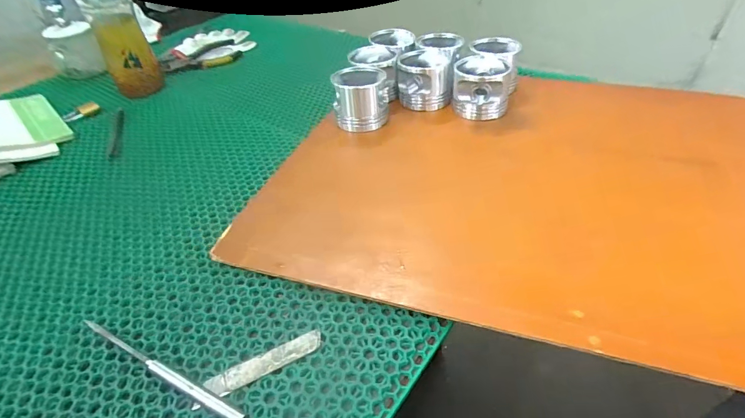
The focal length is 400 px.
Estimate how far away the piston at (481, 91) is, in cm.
58.9
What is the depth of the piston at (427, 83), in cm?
62.1
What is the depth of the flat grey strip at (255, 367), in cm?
31.9
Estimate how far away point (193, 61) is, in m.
0.794
